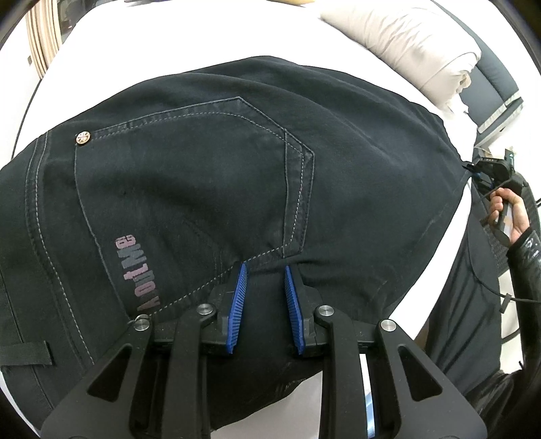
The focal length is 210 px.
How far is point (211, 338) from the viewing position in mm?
68

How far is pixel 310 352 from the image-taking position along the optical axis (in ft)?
0.221
